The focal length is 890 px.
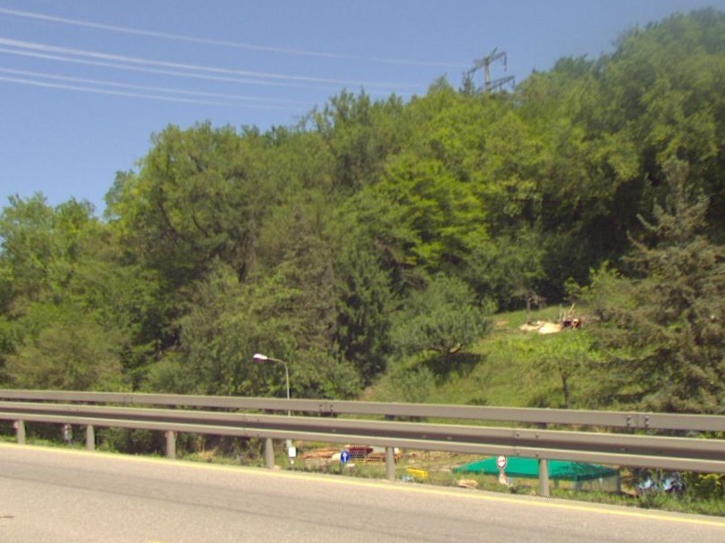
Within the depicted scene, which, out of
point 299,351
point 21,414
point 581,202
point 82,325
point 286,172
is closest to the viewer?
point 21,414

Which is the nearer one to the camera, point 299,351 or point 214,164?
point 299,351

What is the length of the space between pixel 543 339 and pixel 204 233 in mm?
29657

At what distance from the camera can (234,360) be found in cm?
5648

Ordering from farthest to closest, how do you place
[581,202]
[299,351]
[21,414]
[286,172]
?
[286,172]
[581,202]
[299,351]
[21,414]

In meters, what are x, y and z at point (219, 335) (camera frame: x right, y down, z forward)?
(-10.04, 4.34, 61.54)

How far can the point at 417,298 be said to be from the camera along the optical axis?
223 feet

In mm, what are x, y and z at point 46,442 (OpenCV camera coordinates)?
(-6066, 3187, 16427)

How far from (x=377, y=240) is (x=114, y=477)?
6039cm

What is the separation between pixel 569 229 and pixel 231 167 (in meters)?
27.7

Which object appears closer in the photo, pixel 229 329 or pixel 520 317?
pixel 229 329

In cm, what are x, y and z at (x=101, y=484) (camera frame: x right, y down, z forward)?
(-310, 245, 1019)

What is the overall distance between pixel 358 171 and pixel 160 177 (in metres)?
16.9

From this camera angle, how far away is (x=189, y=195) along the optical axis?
240 feet

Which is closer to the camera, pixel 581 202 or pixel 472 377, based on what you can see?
pixel 472 377

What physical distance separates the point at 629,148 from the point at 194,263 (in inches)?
1435

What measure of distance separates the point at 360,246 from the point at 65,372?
22.8 m

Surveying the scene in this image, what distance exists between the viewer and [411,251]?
7094 cm

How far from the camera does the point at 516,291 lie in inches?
2822

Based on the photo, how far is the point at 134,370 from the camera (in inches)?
2905

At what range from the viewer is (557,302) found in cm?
7007

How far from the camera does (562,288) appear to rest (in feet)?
228

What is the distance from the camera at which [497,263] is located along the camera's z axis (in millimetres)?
72375
